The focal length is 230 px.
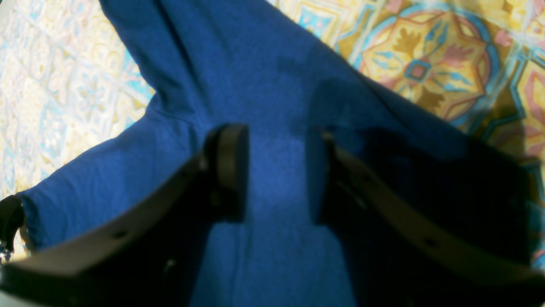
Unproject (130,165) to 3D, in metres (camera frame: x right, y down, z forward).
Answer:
(-0.183, 0.015, 0.298)

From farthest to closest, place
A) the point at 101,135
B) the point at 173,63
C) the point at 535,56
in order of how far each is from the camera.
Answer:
the point at 101,135 > the point at 173,63 > the point at 535,56

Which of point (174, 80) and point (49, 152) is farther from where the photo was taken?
point (49, 152)

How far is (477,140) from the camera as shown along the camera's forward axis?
0.476 feet

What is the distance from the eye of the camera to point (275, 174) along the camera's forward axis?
0.702 ft

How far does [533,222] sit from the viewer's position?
0.461 feet

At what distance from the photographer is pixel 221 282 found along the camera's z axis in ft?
0.82

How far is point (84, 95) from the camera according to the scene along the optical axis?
0.34m

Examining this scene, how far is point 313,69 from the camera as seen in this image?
0.19 m

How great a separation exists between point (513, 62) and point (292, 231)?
7.69 inches

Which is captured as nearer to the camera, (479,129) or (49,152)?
(479,129)

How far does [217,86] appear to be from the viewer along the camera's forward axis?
23.3 centimetres

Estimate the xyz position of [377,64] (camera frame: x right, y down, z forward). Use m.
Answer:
(0.078, -0.067, 0.173)

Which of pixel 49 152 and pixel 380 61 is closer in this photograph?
pixel 380 61

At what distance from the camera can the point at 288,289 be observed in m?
0.22

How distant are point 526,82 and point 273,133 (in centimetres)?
17.1

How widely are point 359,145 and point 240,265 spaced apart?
16.8cm

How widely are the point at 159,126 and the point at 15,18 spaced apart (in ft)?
1.45

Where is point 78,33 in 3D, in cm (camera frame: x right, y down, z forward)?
(-28.5, -17.7, 33.7)

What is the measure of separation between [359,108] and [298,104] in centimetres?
5.0

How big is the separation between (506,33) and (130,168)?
1.225 ft

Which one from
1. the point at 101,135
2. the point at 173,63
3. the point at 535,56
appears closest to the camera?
the point at 535,56

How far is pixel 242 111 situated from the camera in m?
0.22
